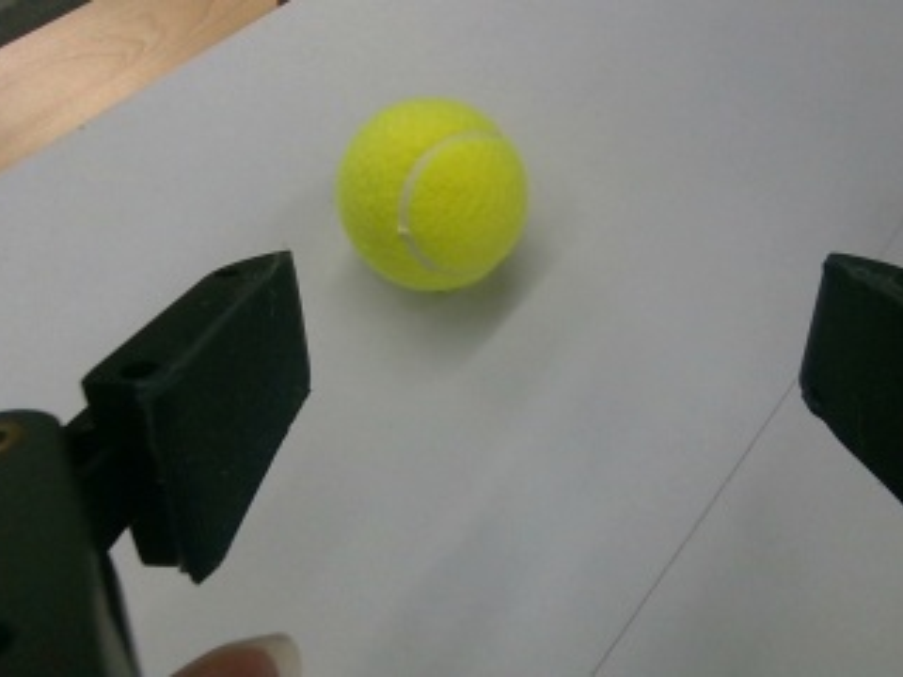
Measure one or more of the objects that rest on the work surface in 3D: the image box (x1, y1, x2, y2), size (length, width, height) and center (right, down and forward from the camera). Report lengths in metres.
1. yellow tennis ball: [339, 99, 528, 291], [0.059, 0.048, 0.064], [-0.005, -0.040, 0.216] m

